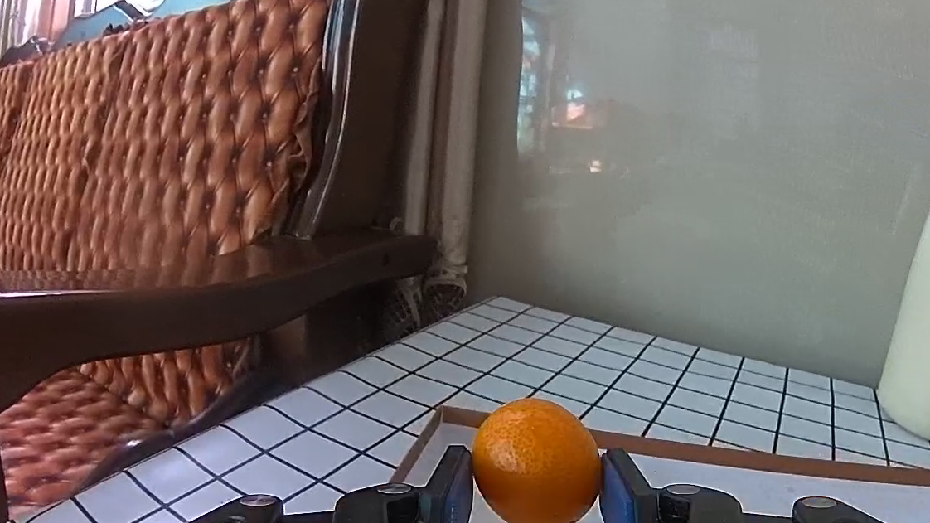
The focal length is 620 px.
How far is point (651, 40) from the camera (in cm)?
62.7
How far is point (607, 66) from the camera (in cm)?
65.5
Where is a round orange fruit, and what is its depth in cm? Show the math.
Location: (535, 460)
Edge pixels: (492, 412), (579, 517)
Size in pixels = √((579 − 492)² + (517 − 412)²) = 136 px
Real size ≈ 3.2 cm
Depth = focal length × real size ÷ size in pixels = 620 × 3.2 ÷ 136 = 14.6 cm
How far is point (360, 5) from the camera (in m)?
0.566
